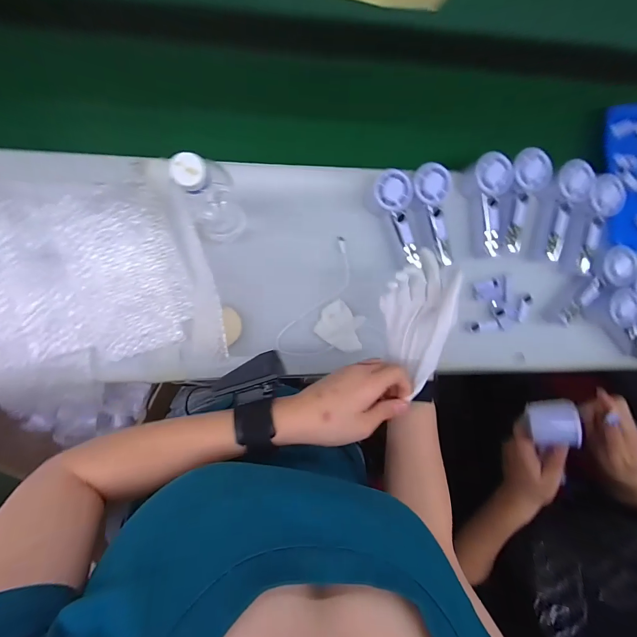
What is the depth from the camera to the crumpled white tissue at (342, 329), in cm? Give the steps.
Edge pixels: (319, 316), (362, 346)
Real span parallel to the image plane ≈ 8.5 cm
Span in the image = sqrt((362 - 319)^2 + (346 - 316)^2) = 52 px
Focal length ≈ 340 px
Distance from the camera = focal length * real span / span in the image = 340 * 8.5 / 52 = 55.6 cm
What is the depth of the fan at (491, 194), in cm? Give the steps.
Edge pixels: (486, 153), (497, 254)
Real span parallel to the image plane ≈ 15.9 cm
Span in the image = sqrt((497 - 486)^2 + (254 - 153)^2) = 102 px
Distance from the camera = focal length * real span / span in the image = 340 * 15.9 / 102 = 53.0 cm
